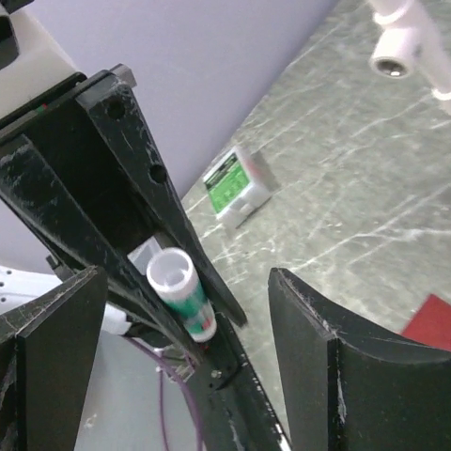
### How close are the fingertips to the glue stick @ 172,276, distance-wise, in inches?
The glue stick @ 172,276 is 1.2 in away.

